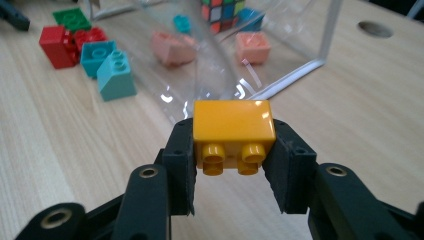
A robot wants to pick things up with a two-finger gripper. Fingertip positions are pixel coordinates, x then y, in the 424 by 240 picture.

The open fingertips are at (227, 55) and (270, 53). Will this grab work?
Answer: Yes

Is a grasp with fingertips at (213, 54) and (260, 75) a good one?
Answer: No

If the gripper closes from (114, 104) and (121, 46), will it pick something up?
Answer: Yes

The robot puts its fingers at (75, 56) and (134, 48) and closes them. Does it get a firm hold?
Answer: No

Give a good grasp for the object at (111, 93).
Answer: [[74, 79], [140, 66]]

